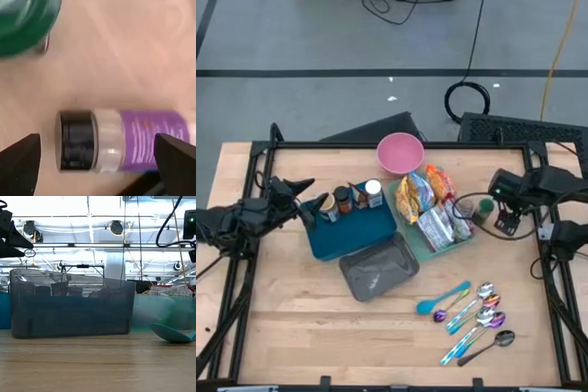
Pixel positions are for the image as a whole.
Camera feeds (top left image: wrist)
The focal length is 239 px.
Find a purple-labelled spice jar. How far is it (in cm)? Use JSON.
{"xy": [131, 142], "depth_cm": 15.6}
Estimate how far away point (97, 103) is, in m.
0.192
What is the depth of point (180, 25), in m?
0.190
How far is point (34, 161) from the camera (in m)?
0.094
